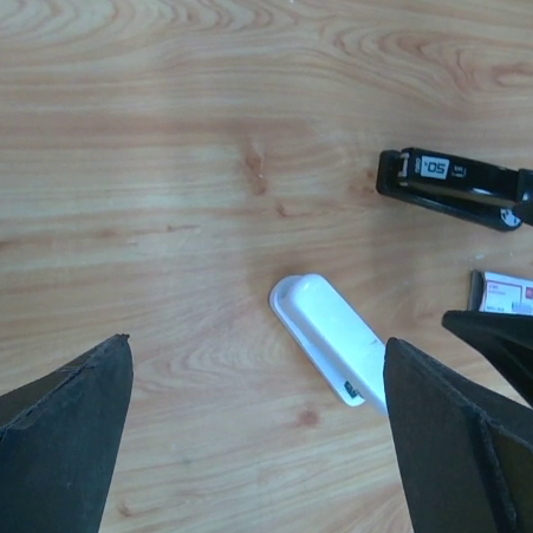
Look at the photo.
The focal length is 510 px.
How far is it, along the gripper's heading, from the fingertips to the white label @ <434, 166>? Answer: about 201 mm
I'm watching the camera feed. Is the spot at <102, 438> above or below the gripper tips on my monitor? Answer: below
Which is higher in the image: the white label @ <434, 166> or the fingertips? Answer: the white label @ <434, 166>
